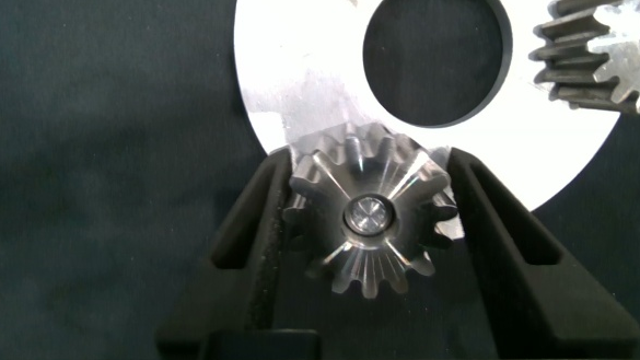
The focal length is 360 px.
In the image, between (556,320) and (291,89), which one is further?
(291,89)

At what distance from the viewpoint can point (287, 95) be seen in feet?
0.400

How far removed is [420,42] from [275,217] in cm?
7.8

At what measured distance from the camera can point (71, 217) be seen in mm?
150

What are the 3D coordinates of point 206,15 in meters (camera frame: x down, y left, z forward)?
(-0.058, 0.040, 0.126)

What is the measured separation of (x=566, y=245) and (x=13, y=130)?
22.3 cm

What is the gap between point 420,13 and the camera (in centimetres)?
11.8

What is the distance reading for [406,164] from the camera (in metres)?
0.097

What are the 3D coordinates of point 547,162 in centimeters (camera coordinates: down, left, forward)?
(-0.6, -8.2, 12.3)

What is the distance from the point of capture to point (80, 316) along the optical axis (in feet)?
0.537

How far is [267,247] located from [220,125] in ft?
0.221

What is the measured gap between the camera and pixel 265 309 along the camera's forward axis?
8.1 centimetres

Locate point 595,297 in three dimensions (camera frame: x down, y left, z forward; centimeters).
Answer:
(2.3, -5.3, 6.6)

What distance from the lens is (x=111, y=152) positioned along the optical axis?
142 millimetres

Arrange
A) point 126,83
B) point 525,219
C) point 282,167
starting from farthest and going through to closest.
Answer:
point 126,83, point 282,167, point 525,219

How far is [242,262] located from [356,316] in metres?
0.085

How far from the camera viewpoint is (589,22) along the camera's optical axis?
9.0 cm

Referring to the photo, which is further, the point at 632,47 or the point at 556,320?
the point at 632,47

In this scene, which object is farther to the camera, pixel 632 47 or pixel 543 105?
pixel 543 105

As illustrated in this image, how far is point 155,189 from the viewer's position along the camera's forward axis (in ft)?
0.474

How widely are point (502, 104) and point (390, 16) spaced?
49 mm

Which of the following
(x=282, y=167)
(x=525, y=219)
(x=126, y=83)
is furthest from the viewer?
(x=126, y=83)

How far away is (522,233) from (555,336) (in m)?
0.031
